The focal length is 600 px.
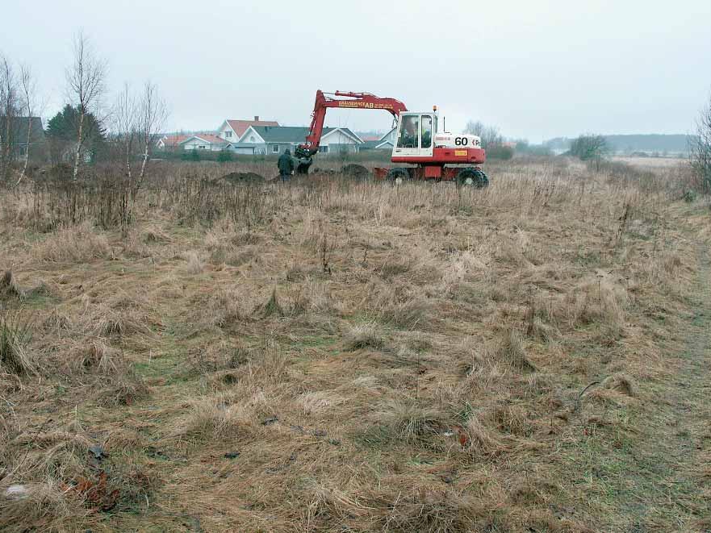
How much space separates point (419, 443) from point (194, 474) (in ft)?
4.37

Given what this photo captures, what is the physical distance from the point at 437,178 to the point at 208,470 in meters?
16.1

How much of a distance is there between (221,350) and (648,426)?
335 centimetres

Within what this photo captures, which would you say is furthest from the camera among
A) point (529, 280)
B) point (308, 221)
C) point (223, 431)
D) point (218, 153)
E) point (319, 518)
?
point (218, 153)

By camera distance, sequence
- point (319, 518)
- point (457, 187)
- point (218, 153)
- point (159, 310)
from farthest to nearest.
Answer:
1. point (218, 153)
2. point (457, 187)
3. point (159, 310)
4. point (319, 518)

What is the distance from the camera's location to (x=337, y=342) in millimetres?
5542

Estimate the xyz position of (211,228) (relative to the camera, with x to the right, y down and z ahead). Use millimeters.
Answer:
(-2519, -666, 10487)

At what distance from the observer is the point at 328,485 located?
3194 mm

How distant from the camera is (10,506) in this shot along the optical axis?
9.04ft

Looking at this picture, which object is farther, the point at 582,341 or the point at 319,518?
the point at 582,341

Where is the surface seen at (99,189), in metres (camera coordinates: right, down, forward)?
(-5.13, -1.54, 12.01)

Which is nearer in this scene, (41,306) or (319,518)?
(319,518)

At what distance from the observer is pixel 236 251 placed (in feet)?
28.9

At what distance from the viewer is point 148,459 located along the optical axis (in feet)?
11.3

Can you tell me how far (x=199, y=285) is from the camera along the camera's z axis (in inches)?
286

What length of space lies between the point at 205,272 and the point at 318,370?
3560 mm

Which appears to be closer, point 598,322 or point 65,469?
point 65,469

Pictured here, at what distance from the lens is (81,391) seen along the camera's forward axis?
13.8 ft

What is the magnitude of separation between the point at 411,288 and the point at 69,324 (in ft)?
12.2

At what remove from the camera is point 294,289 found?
23.0 ft

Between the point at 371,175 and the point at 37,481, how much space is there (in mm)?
16868

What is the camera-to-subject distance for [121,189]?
38.8 ft

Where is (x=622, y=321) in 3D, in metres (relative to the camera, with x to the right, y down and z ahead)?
(2.73, 0.56, 6.06)
